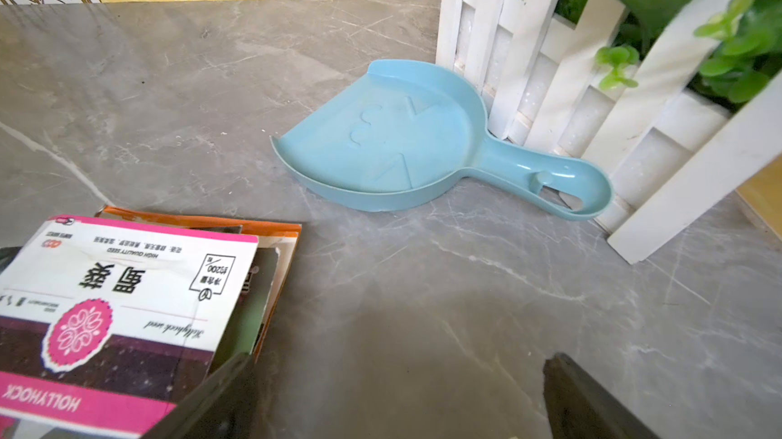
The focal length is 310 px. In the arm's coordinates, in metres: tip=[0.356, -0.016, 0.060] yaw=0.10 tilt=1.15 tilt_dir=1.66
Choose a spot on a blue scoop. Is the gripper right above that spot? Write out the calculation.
Blue scoop: at (391, 143)
Where the gripper would land: (389, 397)
Gap right in the image ≈ 0.000 m
Gap up in the image ≈ 0.152 m
Image right, in the arm's axes = (cos(yaw), sin(yaw)) = (cos(0.10), sin(0.10)) = (0.995, 0.100)
Image up, in the arm's axes = (-sin(yaw), cos(yaw)) = (-0.100, 0.995)
Move = gap right × image right + gap up × image up = 0.000 × (0.995, 0.100) + 0.152 × (-0.100, 0.995) = (-0.015, 0.151) m
New position = tip + move = (0.356, -0.016) + (-0.015, 0.151) = (0.341, 0.135) m
Length of the move = √((-0.015)² + 0.151²) = 0.152 m
Lined up (within 0.02 m)? 0.152 ≥ 0.02, so no
